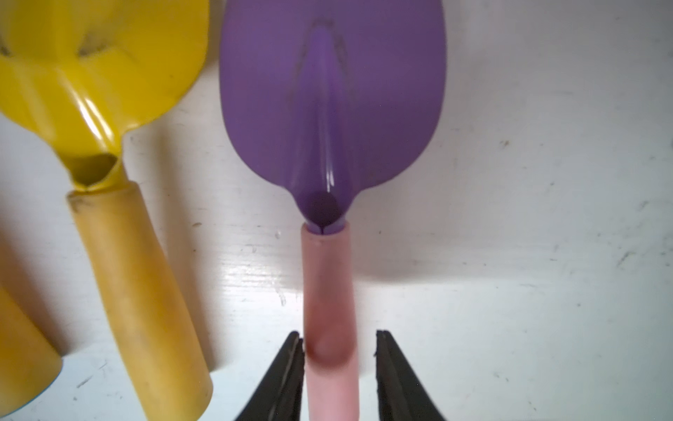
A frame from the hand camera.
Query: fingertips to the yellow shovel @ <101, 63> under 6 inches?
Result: Yep.
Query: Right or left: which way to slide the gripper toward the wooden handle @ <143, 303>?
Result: Left.
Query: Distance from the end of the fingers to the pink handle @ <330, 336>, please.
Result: 14 millimetres.
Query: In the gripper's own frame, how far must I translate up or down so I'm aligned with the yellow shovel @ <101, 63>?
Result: Up 92 millimetres.
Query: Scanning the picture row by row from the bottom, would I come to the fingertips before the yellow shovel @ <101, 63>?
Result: Yep.
